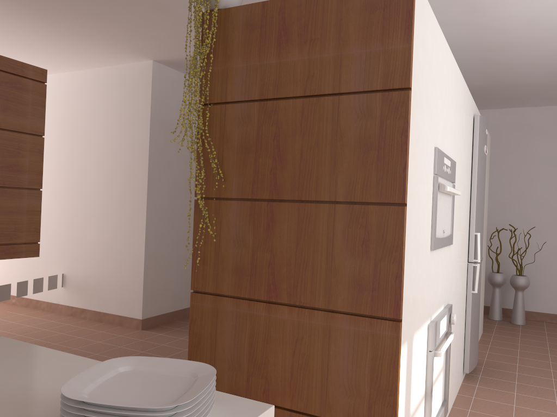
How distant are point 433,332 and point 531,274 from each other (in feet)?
13.8

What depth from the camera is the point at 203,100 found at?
205cm

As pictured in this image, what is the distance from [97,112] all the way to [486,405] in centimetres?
418

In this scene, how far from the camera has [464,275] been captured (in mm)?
3281

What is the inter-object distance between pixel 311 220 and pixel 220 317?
1.89ft

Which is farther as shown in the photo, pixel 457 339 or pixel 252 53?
pixel 457 339

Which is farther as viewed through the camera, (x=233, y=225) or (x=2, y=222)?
(x=2, y=222)

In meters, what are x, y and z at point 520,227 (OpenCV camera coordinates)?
(2.87, 0.22, 5.71)

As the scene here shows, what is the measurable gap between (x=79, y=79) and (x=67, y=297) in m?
2.23

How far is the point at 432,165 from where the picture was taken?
208 centimetres

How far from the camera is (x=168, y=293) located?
15.6ft

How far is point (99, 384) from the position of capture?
82 cm

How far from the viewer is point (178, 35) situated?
12.4 feet

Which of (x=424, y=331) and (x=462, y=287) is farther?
(x=462, y=287)

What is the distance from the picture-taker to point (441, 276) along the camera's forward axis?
2.42 m

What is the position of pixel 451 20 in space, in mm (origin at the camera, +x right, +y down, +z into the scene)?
(1177, -1277, 3277)

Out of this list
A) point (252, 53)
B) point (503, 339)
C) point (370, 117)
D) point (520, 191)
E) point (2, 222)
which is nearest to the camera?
point (370, 117)

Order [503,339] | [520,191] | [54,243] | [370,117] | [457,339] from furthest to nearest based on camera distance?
1. [520,191]
2. [54,243]
3. [503,339]
4. [457,339]
5. [370,117]

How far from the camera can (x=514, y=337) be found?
473 cm

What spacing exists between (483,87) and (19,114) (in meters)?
4.23

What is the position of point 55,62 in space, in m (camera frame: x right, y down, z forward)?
(-2.15, -1.41, 4.64)

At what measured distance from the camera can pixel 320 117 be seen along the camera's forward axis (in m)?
1.81

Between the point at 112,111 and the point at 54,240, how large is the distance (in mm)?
1506
